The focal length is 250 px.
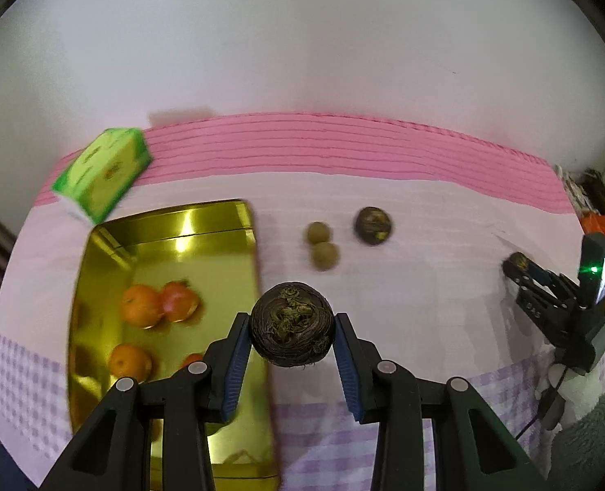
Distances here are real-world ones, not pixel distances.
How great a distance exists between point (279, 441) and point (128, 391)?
149mm

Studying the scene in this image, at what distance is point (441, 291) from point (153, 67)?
484 millimetres

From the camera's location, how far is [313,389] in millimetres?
176

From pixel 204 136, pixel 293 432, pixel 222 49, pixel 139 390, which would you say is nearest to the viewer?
pixel 139 390

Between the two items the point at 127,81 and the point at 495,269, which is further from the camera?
the point at 127,81

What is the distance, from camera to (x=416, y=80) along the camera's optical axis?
310 mm

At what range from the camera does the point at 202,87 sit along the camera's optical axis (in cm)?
31.1

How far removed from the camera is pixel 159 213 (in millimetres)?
203

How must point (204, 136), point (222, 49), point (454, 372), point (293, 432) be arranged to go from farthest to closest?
point (204, 136)
point (222, 49)
point (454, 372)
point (293, 432)

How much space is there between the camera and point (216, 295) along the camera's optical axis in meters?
0.212

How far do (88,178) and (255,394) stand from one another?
298 millimetres

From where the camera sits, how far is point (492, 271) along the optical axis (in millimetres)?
237

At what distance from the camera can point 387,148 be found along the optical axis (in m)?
0.330

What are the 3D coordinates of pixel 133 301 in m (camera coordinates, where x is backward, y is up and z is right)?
(-0.171, -0.045, -0.140)

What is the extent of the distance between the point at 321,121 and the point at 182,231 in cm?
26.1

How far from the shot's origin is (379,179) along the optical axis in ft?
0.973

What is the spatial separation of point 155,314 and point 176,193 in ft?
0.519

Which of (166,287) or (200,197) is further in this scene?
(200,197)

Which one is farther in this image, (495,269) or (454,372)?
(495,269)

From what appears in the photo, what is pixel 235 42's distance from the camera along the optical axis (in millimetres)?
256

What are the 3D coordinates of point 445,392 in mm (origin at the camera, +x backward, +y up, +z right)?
(-63, -48, 48)

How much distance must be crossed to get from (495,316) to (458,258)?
8.0cm

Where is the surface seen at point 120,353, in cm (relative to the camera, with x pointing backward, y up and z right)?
(-15.1, -8.7, -14.7)
